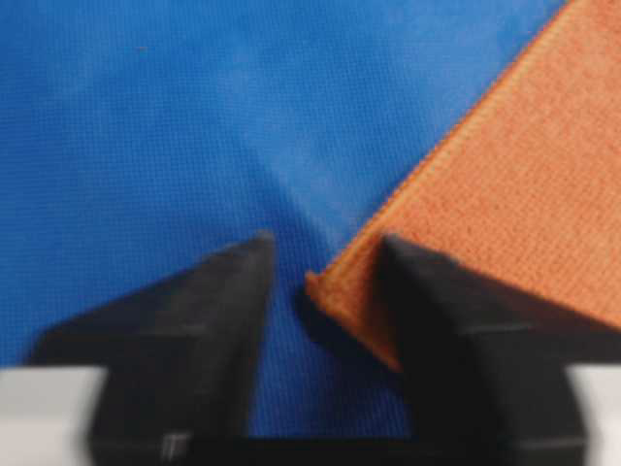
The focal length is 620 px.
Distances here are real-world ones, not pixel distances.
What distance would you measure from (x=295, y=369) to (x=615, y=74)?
0.123 meters

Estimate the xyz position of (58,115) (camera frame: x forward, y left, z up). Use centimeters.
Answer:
(17.0, 6.6, 3.1)

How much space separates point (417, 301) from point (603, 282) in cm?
6.8

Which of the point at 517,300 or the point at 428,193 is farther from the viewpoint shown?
the point at 428,193

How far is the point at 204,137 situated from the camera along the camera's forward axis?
17.1 centimetres

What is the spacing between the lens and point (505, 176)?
17.6 centimetres

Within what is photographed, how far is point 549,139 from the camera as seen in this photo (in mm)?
168

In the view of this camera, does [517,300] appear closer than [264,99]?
Yes

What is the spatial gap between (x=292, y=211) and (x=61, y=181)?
62 mm

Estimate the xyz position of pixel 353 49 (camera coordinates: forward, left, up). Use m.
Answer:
(0.181, -0.016, 0.053)

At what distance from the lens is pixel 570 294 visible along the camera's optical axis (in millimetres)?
171

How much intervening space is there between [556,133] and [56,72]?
0.460 feet

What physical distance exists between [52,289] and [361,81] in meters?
0.101

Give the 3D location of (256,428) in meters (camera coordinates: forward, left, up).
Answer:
(0.148, 0.010, -0.048)

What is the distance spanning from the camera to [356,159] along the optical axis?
16.9 centimetres

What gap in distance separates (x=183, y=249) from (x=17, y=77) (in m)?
0.069

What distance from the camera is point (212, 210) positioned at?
0.165 metres

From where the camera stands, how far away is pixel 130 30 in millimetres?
179

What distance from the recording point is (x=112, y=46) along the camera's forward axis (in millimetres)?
177

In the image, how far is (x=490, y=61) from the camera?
6.99 inches
